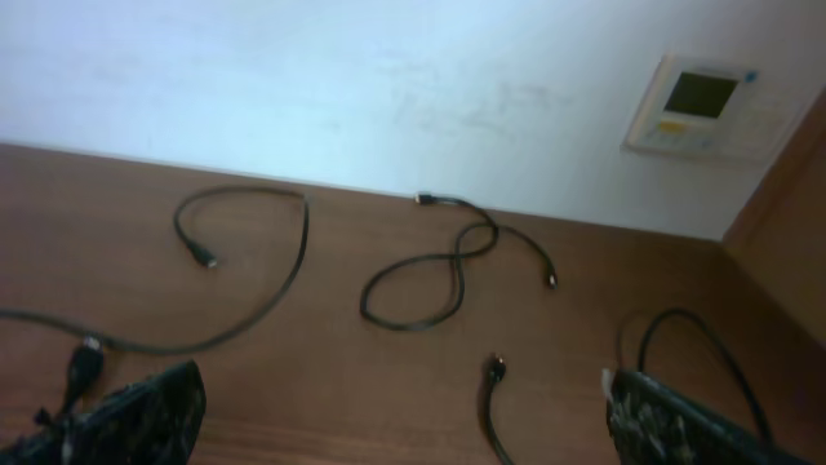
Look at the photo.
**How wide should I open the fingers to get around the wall control panel?**
13.2 cm

**Which is the far one, the plug or the wall control panel?**
The wall control panel

